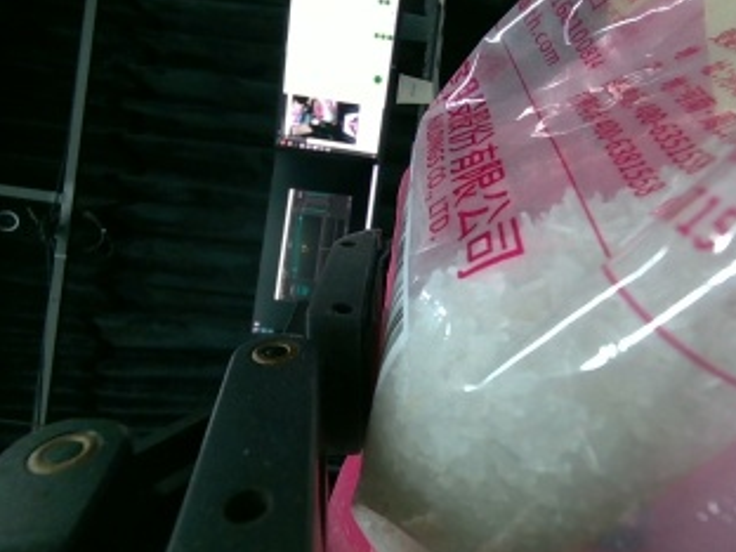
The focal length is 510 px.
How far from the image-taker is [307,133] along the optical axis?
6.180ft

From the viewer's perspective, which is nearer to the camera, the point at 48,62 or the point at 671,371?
the point at 671,371

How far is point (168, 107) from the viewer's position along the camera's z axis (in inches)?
85.53

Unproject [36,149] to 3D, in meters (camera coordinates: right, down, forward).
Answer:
(-1.345, -0.515, 2.223)

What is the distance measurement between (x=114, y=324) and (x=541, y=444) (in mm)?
2401

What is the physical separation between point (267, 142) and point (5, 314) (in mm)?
1299

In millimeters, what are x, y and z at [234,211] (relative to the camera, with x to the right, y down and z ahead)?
(-539, -265, 2161)

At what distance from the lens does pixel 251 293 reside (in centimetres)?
216.0

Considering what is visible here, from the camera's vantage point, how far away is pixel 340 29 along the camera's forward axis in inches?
72.33

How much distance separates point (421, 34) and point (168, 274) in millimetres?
1374

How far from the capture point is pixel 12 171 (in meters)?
2.233

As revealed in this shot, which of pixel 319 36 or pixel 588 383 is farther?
pixel 319 36

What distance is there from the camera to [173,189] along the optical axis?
2.177 m

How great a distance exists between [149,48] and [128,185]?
563 mm

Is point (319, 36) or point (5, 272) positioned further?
point (5, 272)

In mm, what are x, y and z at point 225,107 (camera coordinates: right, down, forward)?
(-574, -686, 2147)

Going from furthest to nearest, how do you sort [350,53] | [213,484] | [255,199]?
[255,199] → [350,53] → [213,484]

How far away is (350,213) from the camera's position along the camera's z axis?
6.087ft

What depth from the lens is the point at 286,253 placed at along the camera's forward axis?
1881 millimetres

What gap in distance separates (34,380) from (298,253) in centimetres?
130.6

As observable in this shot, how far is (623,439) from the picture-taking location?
0.063 meters

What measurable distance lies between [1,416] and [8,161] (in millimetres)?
1055

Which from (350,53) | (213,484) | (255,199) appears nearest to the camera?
(213,484)
